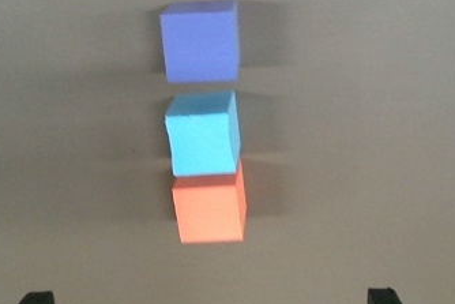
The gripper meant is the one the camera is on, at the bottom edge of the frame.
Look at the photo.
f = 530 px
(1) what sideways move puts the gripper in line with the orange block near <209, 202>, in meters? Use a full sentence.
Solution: The lateral move that lines the hand up with the orange block near <209, 202> is 0.022 m left.
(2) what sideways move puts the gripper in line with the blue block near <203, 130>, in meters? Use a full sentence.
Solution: The lateral move that lines the hand up with the blue block near <203, 130> is 0.025 m left.
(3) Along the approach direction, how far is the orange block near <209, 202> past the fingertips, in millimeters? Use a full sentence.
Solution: The axial distance from the jaws to the orange block near <209, 202> is 332 mm.
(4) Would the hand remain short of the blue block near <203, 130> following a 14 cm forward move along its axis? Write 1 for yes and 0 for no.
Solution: 1
